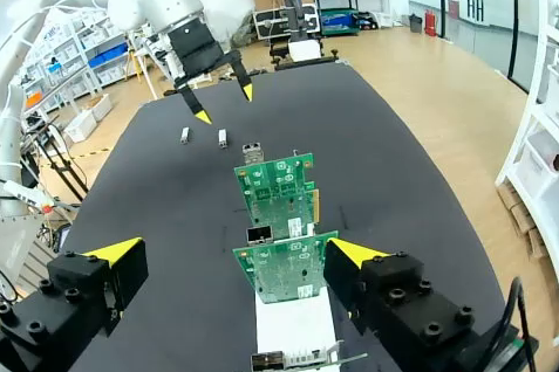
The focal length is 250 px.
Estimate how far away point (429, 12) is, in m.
2.69
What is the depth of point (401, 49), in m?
2.48
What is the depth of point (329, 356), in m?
0.17
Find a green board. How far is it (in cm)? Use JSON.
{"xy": [281, 201], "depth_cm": 22.8}
